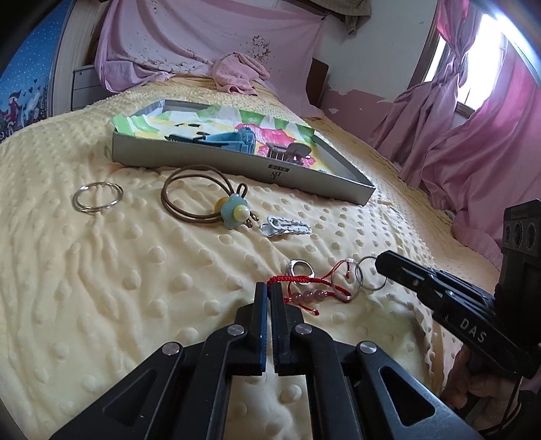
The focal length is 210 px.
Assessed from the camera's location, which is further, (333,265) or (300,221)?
(300,221)

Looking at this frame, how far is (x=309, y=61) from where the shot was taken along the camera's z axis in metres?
1.268

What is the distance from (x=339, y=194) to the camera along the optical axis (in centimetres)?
26.6

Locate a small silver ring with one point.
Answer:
[301, 269]

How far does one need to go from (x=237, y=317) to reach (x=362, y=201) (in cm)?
26.5

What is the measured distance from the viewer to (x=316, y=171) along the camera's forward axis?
22.6 cm

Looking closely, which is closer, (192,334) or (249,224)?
(192,334)

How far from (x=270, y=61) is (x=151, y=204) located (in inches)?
67.54

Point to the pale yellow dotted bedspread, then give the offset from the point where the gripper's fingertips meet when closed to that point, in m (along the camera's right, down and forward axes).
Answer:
(135, 305), offset (-0.068, 0.001, -0.042)

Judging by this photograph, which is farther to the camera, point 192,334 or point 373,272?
point 373,272

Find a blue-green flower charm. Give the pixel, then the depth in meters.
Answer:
[233,206], 0.140 meters

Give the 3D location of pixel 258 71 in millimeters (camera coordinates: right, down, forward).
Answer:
(-55, -1024, 999)

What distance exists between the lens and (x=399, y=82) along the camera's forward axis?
2.774 feet

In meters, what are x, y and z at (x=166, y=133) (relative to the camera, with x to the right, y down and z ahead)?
(-0.150, -0.152, 0.256)

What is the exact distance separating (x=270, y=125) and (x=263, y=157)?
256 mm

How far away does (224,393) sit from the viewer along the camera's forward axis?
48 millimetres

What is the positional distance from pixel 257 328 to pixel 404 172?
1031 millimetres

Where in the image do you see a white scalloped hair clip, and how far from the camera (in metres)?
(287, 227), 0.174 metres

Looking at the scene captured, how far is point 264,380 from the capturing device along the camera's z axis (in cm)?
8.8

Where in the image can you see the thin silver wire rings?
(369,278)

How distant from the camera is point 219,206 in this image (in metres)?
0.145

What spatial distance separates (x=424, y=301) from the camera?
4.05 inches
